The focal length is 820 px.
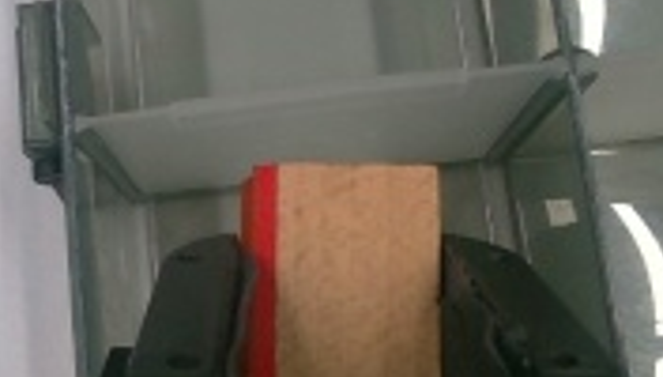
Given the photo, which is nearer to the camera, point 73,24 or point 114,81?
point 73,24

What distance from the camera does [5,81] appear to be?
0.146 metres

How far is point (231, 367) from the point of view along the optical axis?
7.3 cm

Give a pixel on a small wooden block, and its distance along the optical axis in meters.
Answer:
(348, 239), 0.087 meters

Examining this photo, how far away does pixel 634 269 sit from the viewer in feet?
0.466

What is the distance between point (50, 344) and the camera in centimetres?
13.6

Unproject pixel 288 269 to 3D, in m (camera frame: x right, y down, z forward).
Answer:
(-0.005, 0.009, 0.086)

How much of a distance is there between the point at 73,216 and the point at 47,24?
0.099ft

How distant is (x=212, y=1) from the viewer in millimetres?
150

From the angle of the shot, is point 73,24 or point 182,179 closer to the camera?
point 73,24

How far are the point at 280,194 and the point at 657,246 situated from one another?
0.273 ft

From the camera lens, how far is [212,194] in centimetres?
14.1

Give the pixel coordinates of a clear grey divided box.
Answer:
[322,122]

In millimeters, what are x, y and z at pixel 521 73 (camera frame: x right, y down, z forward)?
(23, -14, 104)

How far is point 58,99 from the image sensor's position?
0.110 meters

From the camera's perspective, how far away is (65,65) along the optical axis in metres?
0.103

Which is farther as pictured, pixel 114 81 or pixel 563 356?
pixel 114 81

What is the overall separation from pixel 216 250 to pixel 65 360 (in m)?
0.059

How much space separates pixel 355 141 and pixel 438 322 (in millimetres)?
43
